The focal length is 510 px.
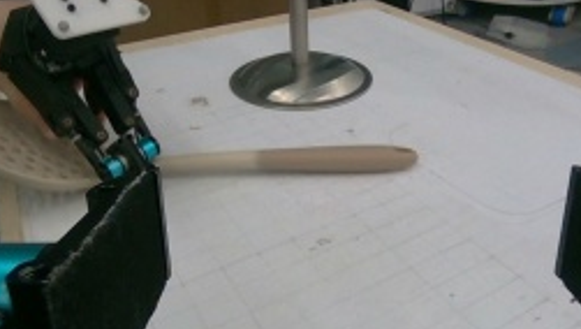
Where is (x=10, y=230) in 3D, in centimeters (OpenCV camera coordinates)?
(-18.6, 4.4, 34.1)

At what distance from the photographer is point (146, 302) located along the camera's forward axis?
0.09 metres

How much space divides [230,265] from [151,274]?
21.7cm

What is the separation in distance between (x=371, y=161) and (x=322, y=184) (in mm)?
40

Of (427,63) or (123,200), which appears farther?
(427,63)

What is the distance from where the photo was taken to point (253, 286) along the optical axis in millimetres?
284

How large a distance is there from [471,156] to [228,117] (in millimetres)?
217

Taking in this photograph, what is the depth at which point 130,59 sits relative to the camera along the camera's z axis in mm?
613

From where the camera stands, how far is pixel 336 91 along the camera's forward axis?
493 mm

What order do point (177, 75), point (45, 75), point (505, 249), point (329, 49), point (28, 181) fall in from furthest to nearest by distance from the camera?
point (329, 49) > point (177, 75) > point (28, 181) > point (45, 75) > point (505, 249)

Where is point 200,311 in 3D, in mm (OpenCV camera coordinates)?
(-48, 79, 270)

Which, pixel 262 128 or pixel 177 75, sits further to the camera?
pixel 177 75

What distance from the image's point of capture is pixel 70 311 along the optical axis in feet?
0.21

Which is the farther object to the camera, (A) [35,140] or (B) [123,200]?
(A) [35,140]

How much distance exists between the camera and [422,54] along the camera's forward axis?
1.922 feet

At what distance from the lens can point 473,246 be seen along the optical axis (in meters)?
0.30

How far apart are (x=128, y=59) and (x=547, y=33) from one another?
2903 millimetres

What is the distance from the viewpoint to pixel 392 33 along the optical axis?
2.152ft

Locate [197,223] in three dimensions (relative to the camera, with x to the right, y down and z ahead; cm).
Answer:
(-6.1, 3.9, 33.5)

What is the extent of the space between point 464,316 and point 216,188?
192 mm

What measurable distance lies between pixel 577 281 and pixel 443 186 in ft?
0.88

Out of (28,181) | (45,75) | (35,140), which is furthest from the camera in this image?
(35,140)

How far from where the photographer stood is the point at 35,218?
350mm
